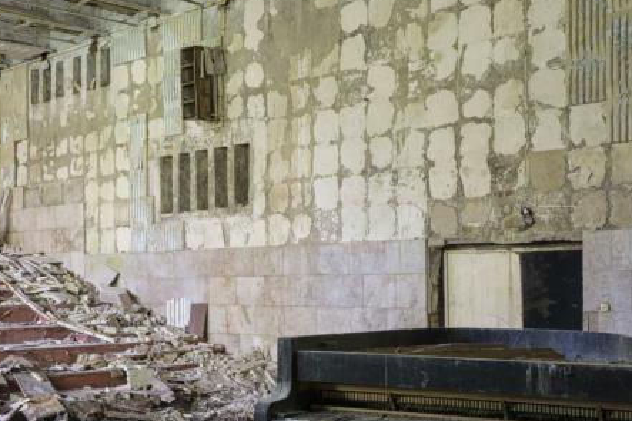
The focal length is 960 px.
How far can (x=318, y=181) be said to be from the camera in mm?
11058

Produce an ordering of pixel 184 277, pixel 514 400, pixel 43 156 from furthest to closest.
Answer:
pixel 43 156, pixel 184 277, pixel 514 400

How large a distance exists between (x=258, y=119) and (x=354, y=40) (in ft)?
5.49

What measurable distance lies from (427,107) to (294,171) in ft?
6.34

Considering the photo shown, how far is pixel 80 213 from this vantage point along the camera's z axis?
47.4ft

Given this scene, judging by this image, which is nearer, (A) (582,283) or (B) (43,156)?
(A) (582,283)

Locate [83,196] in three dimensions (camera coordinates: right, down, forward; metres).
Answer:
(-3.56, -0.23, 14.42)

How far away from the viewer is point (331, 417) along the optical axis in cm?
402

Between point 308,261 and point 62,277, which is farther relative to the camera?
point 62,277

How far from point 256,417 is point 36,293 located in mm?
9550

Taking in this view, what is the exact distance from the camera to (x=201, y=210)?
12546 millimetres

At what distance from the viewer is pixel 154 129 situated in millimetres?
13239

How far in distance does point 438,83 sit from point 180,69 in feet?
13.2

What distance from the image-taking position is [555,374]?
365 cm

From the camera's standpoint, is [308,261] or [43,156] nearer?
[308,261]

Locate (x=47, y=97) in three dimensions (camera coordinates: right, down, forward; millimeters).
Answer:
(-4359, -1848, 15343)

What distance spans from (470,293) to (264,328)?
286 cm

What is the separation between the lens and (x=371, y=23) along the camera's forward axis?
1066 cm

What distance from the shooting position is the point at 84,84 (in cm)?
1456

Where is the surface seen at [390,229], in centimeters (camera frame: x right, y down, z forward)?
(77, 21, 1036)

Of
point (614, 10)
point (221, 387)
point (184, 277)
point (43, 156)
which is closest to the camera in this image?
point (614, 10)

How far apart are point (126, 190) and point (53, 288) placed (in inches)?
69.5

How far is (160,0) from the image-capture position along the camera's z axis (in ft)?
42.6
